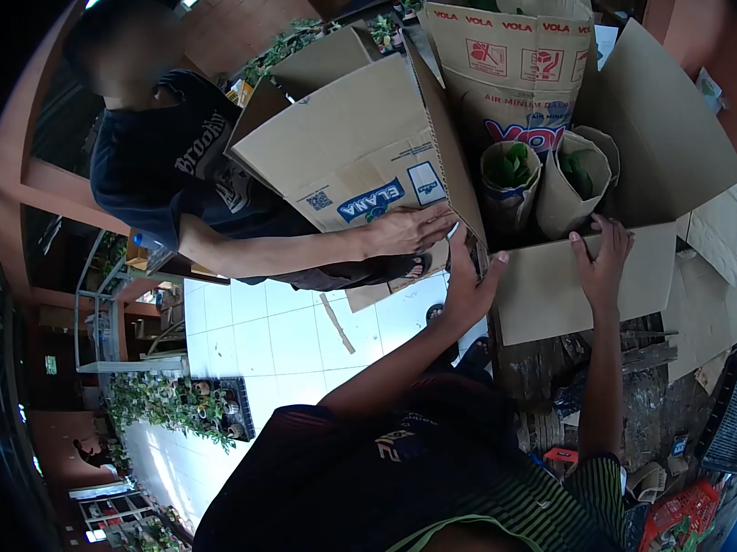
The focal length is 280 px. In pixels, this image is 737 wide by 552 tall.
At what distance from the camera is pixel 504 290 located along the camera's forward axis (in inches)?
16.98

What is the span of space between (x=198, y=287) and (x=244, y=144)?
2486 millimetres

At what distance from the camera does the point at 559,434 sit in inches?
19.51

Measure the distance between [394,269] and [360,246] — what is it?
975 millimetres

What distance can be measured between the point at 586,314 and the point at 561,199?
0.672ft

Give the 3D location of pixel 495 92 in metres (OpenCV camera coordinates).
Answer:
(0.178, -0.277, 0.322)

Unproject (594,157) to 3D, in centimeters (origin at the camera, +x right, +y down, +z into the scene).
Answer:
(32.1, -18.0, 28.6)

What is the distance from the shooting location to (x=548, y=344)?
54.9cm

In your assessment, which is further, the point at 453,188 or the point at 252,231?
the point at 252,231

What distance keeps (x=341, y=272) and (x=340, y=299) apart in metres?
0.641

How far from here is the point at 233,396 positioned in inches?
73.46

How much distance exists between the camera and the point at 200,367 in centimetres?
210.0

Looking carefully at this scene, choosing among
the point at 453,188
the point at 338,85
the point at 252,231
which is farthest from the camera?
the point at 252,231

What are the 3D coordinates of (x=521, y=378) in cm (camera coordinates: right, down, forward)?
(35.9, 24.4, 56.5)

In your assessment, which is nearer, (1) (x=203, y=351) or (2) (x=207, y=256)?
(2) (x=207, y=256)

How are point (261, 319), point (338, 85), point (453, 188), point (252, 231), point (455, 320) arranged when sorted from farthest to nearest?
point (261, 319) → point (252, 231) → point (453, 188) → point (455, 320) → point (338, 85)

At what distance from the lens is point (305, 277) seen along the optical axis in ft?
2.981

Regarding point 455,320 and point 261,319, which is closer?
point 455,320

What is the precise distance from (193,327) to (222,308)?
499 millimetres

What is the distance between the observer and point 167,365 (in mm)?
2236

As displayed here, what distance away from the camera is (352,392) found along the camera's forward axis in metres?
0.367

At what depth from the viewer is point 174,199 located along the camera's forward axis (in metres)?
0.343

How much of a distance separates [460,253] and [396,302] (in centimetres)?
115.4
